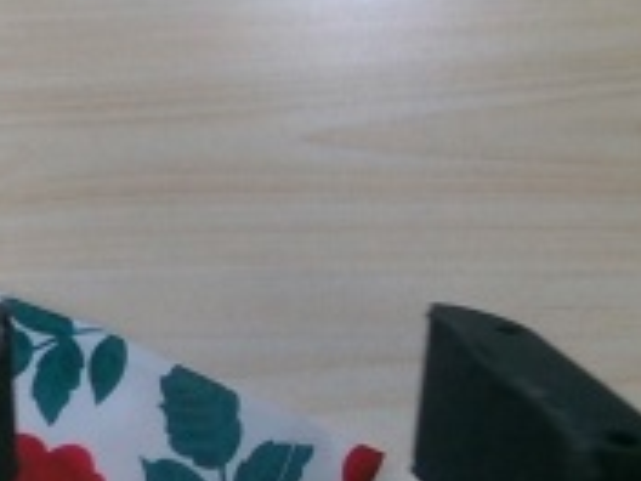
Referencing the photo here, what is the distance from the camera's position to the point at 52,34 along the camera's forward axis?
0.655 feet

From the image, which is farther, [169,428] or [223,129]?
[223,129]

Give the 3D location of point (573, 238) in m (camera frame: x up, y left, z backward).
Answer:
(0.000, -0.051, -0.179)

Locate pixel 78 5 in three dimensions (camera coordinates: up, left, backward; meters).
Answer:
(0.062, 0.064, -0.205)

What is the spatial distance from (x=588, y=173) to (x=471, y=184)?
2.5 centimetres

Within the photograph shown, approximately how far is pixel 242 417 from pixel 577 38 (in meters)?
0.12

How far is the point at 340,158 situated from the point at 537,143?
0.142ft

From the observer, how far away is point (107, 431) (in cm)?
14.5

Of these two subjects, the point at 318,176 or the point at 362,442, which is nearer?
the point at 362,442

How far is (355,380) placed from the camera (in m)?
0.16

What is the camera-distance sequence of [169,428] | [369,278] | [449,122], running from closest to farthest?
[169,428] < [369,278] < [449,122]

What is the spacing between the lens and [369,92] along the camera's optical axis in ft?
0.64

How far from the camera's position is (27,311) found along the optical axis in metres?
0.16

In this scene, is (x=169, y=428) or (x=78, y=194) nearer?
(x=169, y=428)

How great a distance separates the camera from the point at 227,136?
0.611ft

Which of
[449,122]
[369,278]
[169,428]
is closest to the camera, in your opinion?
[169,428]

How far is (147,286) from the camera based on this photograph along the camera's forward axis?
0.536ft

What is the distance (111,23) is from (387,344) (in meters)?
0.11

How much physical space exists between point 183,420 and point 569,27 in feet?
0.44

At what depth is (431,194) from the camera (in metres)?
0.18

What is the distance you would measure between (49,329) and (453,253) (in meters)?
0.09

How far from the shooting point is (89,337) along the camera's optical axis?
15.4 centimetres

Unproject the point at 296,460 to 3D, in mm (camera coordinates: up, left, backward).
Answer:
(-41, 5, -147)
